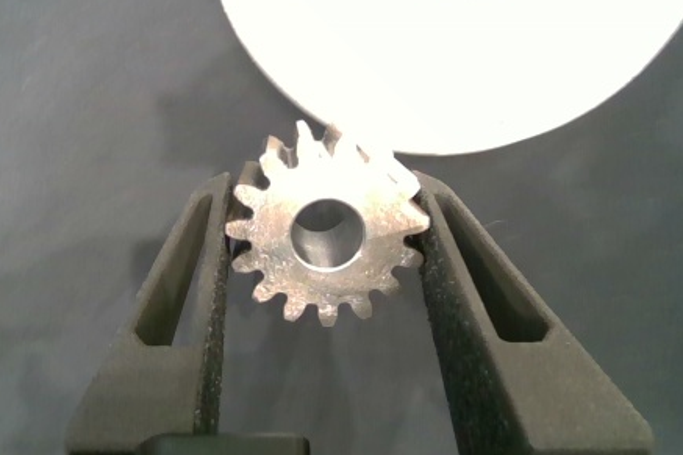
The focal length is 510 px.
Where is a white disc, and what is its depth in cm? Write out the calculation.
Position in the image: (443, 71)
Endpoints: (243, 42), (665, 42)
Span in pixels = 665 - 243 = 422 px
Physical span ≈ 12.2 cm
Distance from the camera = focal length * physical span / span in pixels = 510 * 12.2 / 422 = 14.7 cm
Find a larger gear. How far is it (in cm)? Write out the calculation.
Position in the image: (328, 189)
Endpoints: (234, 189), (408, 267)
Span in pixels = sqrt((408 - 234)^2 + (267 - 189)^2) = 191 px
Physical span ≈ 3.8 cm
Distance from the camera = focal length * physical span / span in pixels = 510 * 3.8 / 191 = 10.1 cm
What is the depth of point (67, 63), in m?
0.159
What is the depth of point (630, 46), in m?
0.146
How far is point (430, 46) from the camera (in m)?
0.147
